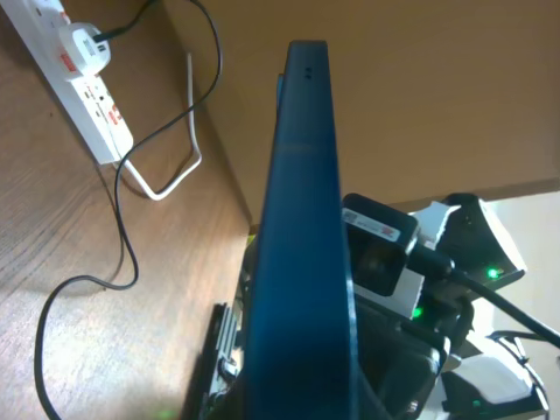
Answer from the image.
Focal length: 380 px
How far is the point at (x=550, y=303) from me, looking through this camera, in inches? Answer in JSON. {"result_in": 127.4}
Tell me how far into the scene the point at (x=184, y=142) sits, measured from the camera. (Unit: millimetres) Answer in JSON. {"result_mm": 716}
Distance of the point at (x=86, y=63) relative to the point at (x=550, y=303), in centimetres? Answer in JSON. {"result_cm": 401.7}
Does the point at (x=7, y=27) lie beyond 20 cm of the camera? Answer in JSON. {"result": true}
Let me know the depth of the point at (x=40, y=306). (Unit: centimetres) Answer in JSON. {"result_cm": 36.2}
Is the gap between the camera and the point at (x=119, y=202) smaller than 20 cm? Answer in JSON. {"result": false}
